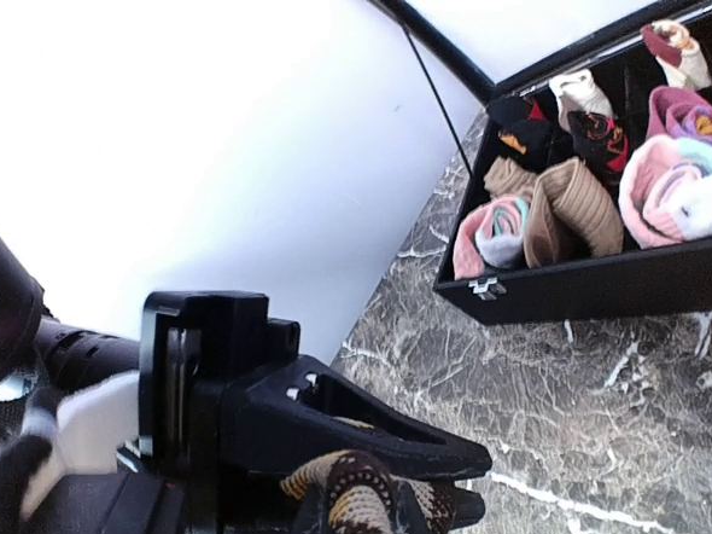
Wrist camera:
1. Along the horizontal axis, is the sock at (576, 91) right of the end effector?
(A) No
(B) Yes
(B)
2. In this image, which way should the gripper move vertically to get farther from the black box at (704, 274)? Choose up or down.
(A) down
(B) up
(A)
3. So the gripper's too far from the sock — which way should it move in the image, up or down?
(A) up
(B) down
(A)
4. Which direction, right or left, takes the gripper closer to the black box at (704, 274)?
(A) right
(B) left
(A)
